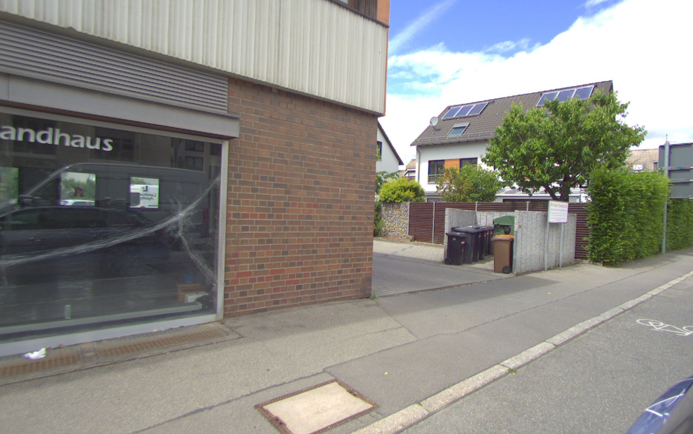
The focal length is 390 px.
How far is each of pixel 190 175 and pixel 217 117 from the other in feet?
2.40

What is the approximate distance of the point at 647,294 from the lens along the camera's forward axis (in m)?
7.85

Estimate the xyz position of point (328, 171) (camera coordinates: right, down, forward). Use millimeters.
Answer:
(-282, -669, 5913)

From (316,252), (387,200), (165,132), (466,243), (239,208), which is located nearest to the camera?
(165,132)

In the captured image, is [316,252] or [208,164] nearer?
[208,164]

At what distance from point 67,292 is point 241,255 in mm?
2906

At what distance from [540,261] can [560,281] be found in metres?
1.90

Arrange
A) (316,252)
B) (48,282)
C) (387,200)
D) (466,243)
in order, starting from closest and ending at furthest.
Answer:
(316,252), (48,282), (466,243), (387,200)

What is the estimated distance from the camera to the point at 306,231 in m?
5.73

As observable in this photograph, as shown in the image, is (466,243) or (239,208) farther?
(466,243)

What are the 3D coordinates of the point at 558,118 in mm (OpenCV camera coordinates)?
(7245, -3238, 13274)

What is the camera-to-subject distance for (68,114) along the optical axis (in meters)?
3.88

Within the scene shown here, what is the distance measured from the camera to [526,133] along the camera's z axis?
15054mm

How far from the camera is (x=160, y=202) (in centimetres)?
1447

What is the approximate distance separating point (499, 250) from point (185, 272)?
7646 mm

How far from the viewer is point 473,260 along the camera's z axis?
11.7 meters

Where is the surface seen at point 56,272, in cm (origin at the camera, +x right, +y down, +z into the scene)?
(-544, 101, 726)

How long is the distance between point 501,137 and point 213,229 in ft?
46.0

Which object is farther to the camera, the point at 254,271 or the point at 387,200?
the point at 387,200

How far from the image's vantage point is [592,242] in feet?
41.0

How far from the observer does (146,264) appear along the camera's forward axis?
8852mm

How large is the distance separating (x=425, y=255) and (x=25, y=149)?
13.0 m

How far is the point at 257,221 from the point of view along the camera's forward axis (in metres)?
5.25
